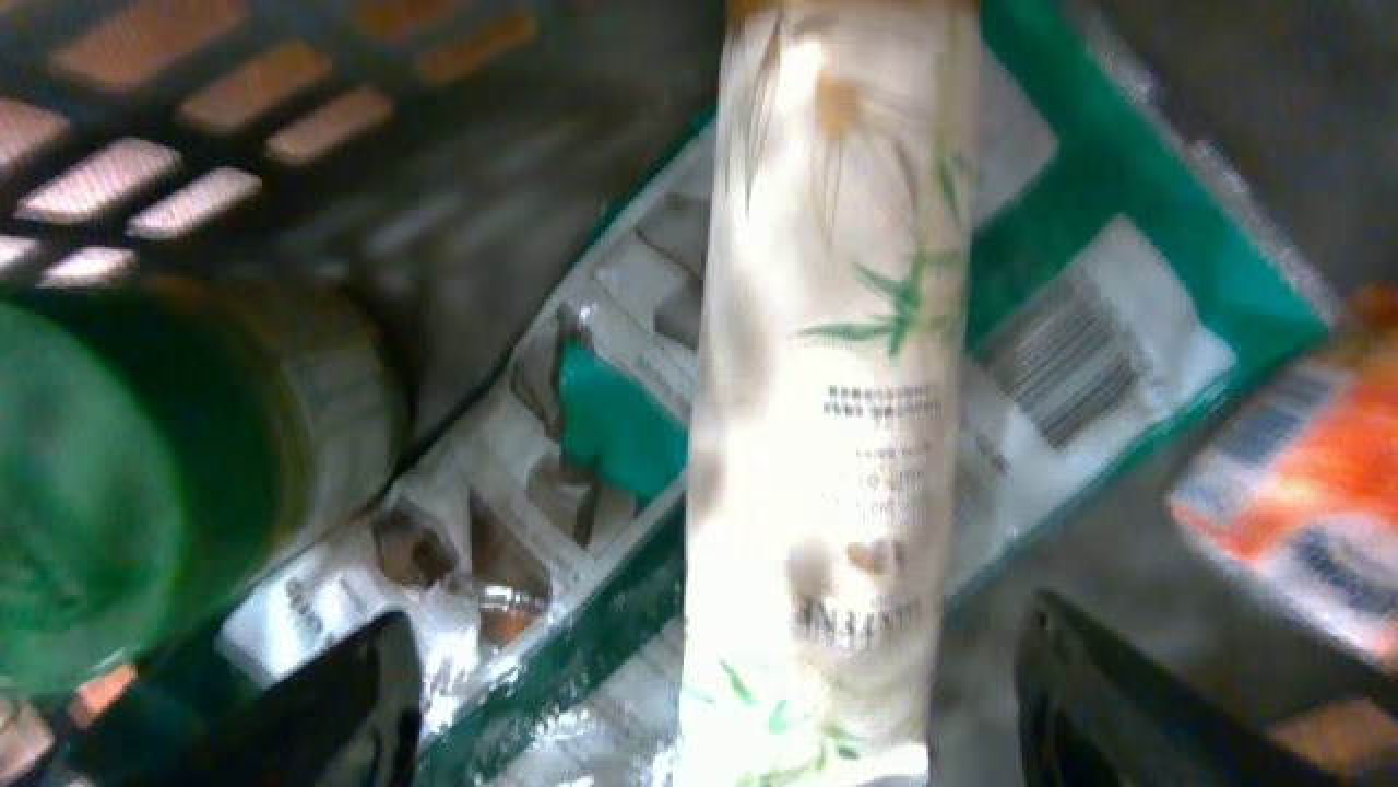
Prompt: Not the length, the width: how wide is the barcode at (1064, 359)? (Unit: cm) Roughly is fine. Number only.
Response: 3

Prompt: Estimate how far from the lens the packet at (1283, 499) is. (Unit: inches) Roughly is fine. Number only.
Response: 6

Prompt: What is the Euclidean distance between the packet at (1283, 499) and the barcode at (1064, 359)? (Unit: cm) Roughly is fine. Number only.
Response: 6

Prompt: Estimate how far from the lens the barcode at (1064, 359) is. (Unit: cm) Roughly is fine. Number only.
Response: 18

